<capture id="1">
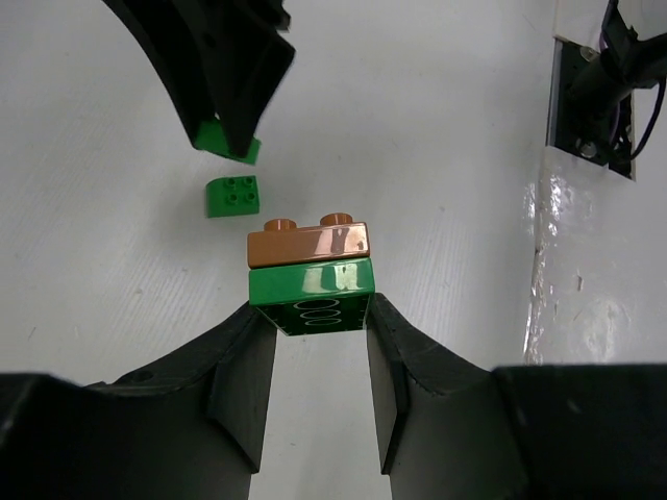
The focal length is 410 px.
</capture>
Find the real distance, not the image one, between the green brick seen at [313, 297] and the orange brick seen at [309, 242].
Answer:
1.4cm.
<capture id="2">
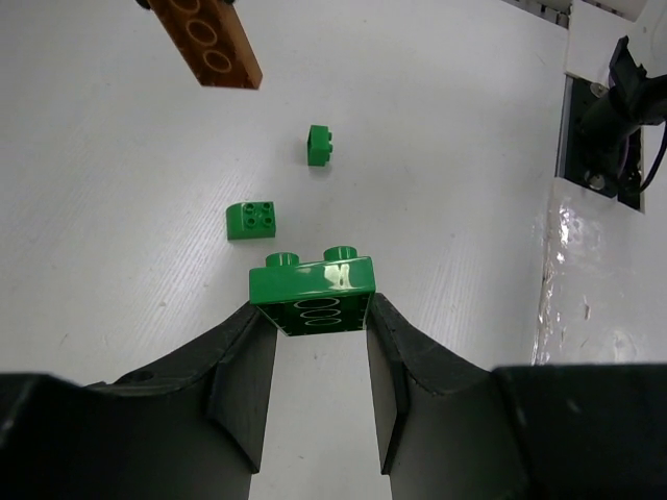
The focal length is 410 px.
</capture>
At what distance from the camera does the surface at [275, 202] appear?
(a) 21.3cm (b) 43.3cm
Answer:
b
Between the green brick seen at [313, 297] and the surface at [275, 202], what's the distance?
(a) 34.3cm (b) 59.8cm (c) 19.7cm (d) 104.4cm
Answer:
a
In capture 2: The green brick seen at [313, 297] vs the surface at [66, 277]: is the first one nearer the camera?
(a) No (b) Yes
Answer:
b
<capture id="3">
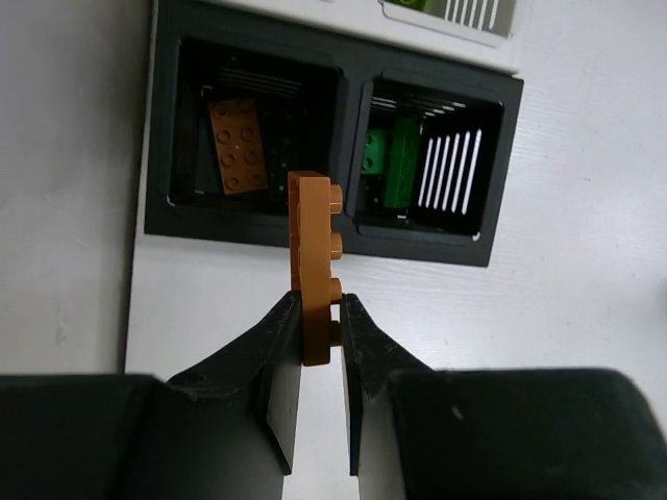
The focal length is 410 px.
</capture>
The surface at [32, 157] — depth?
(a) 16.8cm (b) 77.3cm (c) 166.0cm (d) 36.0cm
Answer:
a
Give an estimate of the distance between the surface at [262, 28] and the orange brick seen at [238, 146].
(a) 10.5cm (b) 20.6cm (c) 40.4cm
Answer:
a
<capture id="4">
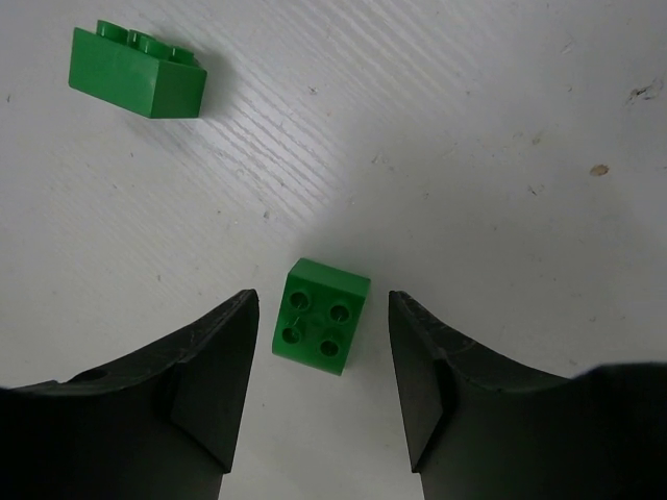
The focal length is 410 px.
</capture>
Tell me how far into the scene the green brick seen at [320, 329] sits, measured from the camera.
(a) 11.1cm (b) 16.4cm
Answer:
b
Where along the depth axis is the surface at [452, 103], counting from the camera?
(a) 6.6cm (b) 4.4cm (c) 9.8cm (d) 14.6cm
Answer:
d
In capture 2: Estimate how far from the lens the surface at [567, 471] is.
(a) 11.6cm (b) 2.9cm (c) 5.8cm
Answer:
b
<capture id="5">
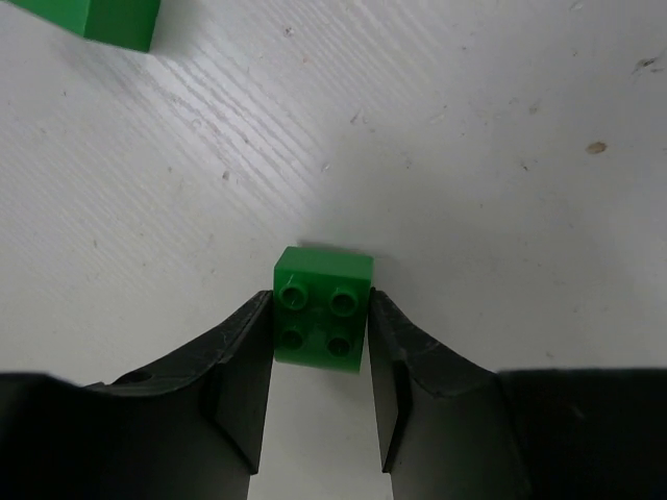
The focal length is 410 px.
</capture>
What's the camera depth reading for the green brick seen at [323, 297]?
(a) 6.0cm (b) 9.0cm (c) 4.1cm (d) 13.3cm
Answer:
d
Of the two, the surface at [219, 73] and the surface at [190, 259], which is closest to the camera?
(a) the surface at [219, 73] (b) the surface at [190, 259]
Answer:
a
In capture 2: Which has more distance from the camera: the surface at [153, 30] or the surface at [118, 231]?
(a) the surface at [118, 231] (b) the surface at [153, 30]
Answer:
b
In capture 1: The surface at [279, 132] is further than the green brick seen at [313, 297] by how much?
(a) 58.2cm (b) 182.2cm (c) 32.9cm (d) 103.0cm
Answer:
c
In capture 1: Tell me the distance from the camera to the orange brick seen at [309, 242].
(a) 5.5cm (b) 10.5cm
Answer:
b
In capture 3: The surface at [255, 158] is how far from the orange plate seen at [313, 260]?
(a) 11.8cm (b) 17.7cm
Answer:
b
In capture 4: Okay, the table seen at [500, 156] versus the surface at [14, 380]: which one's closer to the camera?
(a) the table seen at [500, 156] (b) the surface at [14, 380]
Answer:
a
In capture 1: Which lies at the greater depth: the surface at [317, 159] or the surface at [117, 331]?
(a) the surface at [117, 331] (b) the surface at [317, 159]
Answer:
b
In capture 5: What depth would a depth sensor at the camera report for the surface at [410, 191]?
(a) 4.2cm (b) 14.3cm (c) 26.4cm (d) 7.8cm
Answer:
b
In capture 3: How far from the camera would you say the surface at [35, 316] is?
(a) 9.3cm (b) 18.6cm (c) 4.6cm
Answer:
b
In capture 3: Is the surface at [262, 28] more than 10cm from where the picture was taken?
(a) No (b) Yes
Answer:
b
